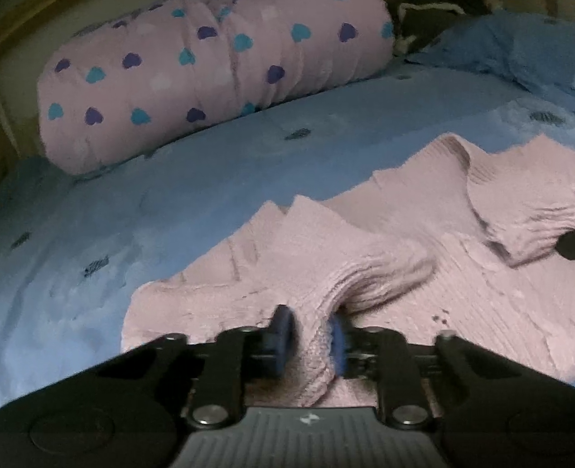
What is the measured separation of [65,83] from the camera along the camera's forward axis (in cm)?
62.9

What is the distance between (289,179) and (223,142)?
10.89 inches

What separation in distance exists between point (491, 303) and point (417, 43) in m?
1.002

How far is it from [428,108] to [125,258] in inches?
19.44

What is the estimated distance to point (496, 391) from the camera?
5.8 centimetres

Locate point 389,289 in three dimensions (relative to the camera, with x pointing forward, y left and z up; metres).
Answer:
(0.164, -0.051, -0.028)

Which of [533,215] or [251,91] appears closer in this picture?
[533,215]

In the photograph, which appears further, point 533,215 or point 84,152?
point 84,152

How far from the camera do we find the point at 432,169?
0.958ft

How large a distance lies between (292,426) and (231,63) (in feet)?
2.456

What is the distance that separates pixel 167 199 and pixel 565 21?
1.040m

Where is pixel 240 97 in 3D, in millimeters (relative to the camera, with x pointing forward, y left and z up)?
(722, 109, 307)

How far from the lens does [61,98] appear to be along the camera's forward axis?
0.635 metres

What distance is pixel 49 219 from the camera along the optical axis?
2.021 ft

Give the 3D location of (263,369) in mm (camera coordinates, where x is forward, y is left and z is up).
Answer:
(101, 8, -42)

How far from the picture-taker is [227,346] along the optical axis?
0.096 metres

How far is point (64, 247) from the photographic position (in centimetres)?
46.3

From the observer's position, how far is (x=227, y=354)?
0.090 meters

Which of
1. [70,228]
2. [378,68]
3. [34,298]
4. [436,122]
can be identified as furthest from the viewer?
[378,68]

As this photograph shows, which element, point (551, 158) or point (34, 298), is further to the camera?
point (34, 298)

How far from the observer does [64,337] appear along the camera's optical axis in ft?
0.904

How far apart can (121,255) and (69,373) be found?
0.169 metres

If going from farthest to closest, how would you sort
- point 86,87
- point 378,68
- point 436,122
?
point 378,68 > point 86,87 > point 436,122
